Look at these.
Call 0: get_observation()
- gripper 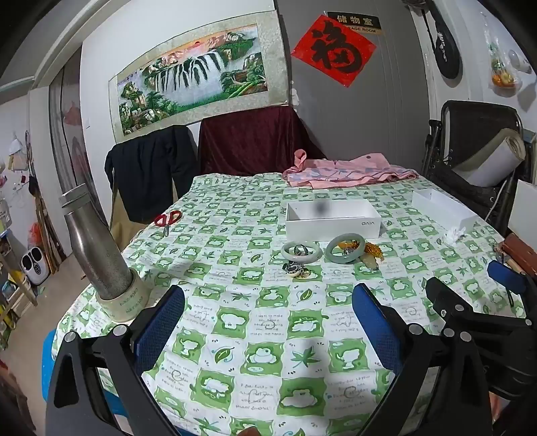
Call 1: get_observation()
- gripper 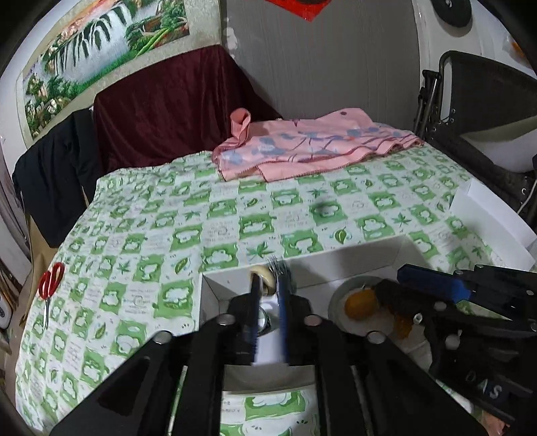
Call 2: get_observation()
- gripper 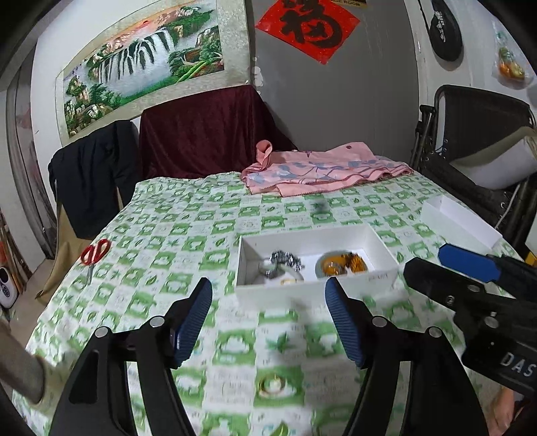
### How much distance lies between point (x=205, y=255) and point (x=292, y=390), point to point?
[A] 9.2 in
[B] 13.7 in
[A]

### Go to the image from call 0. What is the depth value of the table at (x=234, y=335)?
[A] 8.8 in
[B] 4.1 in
[A]

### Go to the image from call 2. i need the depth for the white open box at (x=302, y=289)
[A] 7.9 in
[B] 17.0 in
[A]

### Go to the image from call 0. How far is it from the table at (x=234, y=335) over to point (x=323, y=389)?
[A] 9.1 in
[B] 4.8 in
[B]

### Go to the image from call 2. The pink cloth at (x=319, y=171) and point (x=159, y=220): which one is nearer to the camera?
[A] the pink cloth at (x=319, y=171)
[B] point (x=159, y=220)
[B]

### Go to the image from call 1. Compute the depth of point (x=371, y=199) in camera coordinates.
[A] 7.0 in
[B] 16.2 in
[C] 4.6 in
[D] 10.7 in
[D]

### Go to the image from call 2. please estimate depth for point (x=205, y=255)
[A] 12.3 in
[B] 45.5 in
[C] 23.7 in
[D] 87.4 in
[A]

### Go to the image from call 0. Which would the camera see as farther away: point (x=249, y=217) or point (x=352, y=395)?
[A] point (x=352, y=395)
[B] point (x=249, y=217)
[B]

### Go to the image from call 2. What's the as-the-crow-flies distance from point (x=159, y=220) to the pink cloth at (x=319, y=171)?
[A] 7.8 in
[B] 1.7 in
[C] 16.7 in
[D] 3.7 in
[C]

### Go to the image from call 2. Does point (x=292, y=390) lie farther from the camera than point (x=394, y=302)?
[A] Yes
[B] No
[B]

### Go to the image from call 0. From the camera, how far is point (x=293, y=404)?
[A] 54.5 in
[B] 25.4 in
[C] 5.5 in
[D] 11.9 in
[C]

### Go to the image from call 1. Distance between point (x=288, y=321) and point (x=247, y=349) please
0.8 in

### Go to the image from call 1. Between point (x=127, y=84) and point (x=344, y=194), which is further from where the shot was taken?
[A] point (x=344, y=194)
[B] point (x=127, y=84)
[B]

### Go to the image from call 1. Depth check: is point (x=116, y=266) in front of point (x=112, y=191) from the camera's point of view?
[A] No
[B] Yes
[B]

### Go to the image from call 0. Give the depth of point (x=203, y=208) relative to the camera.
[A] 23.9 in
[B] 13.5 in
[A]

